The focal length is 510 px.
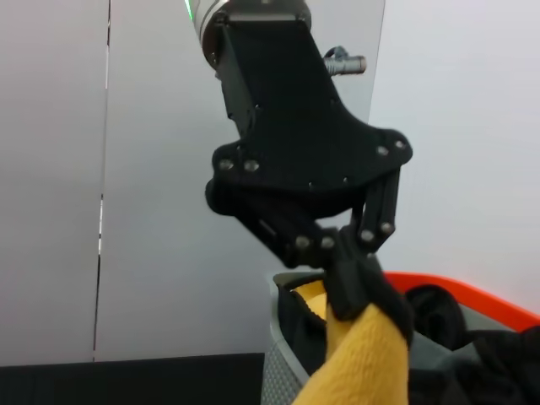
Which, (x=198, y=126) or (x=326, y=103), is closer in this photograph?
(x=326, y=103)

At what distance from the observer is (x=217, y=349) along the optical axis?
79.3 cm

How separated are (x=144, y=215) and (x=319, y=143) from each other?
21.86 inches

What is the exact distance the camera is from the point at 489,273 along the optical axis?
0.592 meters

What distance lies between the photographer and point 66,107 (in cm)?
66.2

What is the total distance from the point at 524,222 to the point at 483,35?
0.228 metres

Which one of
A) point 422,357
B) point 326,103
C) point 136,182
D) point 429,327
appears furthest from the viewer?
point 136,182

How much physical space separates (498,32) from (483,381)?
1.307 ft

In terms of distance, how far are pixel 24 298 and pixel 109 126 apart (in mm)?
256

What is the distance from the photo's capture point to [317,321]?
1.547 ft

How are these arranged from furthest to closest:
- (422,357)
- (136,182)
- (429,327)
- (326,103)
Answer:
(136,182)
(429,327)
(422,357)
(326,103)

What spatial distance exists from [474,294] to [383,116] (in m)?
0.305

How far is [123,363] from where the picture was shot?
72.4 cm

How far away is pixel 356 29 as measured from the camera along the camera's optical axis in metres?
0.773

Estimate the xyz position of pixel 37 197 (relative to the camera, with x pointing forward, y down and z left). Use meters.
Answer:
(0.672, -0.009, 0.310)

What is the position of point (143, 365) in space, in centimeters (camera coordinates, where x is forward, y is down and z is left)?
(72.6, 22.8, 18.6)

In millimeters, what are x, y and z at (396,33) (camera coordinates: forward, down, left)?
(757, -251, -178)

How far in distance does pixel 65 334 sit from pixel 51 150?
255 millimetres

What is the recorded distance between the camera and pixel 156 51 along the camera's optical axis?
683 mm

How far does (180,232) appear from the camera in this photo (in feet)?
2.436

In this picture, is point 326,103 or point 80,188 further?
point 80,188

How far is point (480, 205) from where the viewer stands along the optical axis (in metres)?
0.606

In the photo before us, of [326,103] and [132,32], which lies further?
[132,32]
